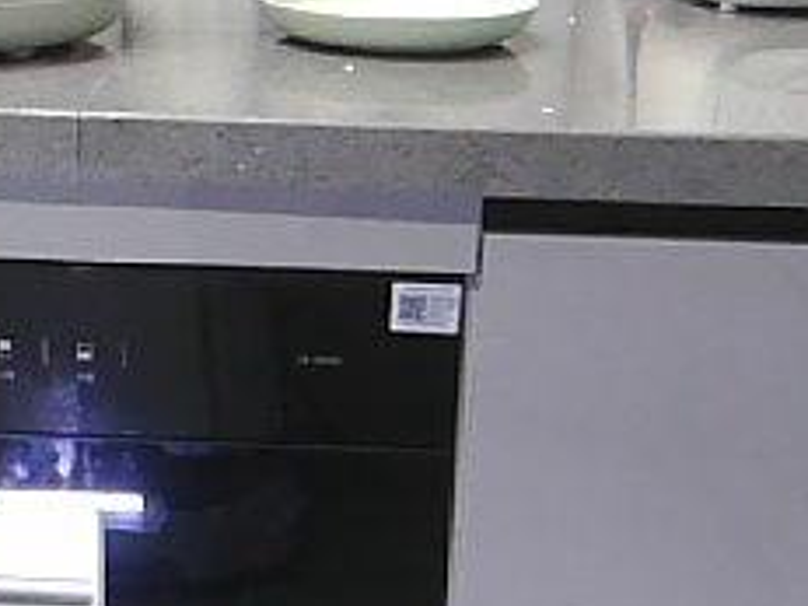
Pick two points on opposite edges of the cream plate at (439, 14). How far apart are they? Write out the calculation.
True size ~ 17.7 cm
Edges: (267, 14), (533, 14)
Apparent size = 533 - 267 = 266 px
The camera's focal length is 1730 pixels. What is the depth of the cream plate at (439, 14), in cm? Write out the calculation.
Depth = focal length * true size / apparent size = 1730 * 17.7 / 266 = 115.1 cm
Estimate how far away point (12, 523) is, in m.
1.060
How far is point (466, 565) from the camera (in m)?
1.055
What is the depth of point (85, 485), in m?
1.049
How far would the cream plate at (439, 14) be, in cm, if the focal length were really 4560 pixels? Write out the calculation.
Depth = focal length * true size / apparent size = 4560 * 17.7 / 266 = 303.4 cm
